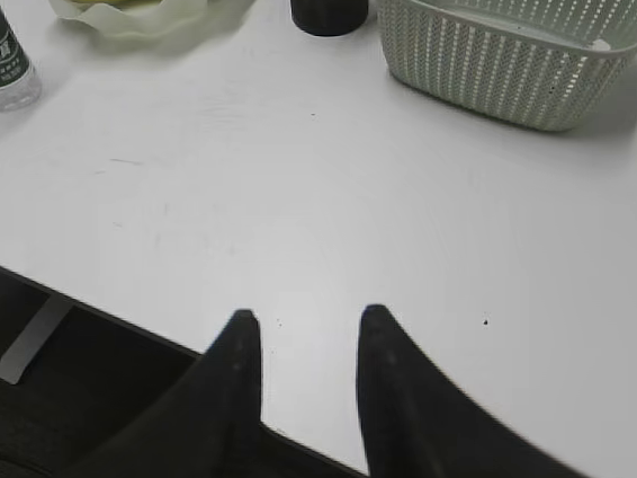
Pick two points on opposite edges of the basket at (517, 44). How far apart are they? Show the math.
Real size ~ 18.0 cm
Opposite edges: (386, 59), (631, 59)
Size in pixels = 631 - 386 = 245 px
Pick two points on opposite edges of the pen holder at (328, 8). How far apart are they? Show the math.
Real size ~ 7.1 cm
Opposite edges: (292, 12), (367, 12)
Size in pixels = 367 - 292 = 75 px
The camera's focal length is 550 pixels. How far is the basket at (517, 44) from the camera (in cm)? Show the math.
Distance = focal length * real size / size in pixels = 550 * 18.0 / 245 = 40.4 cm
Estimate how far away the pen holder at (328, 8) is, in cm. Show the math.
Distance = focal length * real size / size in pixels = 550 * 7.1 / 75 = 52.1 cm
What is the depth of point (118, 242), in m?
0.408
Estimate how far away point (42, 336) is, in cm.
109.1
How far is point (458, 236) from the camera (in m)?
0.392
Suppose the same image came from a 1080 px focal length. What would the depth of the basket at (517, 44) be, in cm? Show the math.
Distance = focal length * real size / size in pixels = 1080 * 18.0 / 245 = 79.3 cm
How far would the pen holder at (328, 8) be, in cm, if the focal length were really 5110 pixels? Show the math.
Distance = focal length * real size / size in pixels = 5110 * 7.1 / 75 = 483.7 cm
